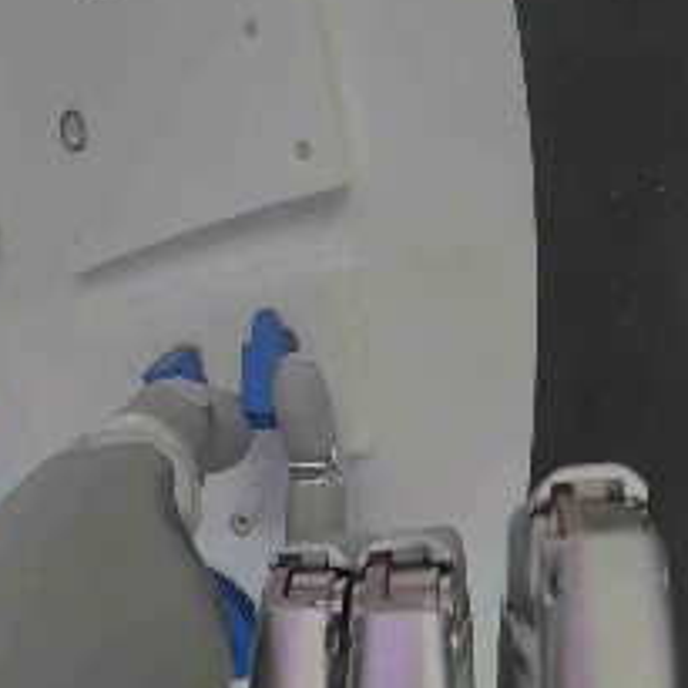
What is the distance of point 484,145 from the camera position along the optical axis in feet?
0.42

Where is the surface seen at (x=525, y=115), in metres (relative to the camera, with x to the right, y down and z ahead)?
(0.052, -0.053, 0.124)

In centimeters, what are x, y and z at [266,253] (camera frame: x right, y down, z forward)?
(-2.4, -2.4, 14.5)

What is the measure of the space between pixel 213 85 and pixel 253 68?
1.3cm

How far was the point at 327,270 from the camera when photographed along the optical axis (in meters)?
0.14

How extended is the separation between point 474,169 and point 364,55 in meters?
0.04

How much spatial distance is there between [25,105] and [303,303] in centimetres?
12.1

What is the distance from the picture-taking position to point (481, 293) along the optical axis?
137 millimetres

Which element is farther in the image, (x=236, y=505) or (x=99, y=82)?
(x=236, y=505)

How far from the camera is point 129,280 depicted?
0.512 feet

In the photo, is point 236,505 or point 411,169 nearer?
point 411,169

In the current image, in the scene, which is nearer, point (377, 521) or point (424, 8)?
point (424, 8)

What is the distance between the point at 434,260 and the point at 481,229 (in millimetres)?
16

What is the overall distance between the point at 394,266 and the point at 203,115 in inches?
2.64

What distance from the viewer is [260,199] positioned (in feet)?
0.44

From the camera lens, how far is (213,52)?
124 mm

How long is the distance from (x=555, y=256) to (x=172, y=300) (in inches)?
4.82

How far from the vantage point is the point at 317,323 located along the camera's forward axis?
0.14 meters

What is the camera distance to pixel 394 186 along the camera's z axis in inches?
5.25

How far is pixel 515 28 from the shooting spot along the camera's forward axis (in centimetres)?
11.8

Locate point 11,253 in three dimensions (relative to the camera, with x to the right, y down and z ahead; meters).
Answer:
(-0.139, -0.040, 0.163)
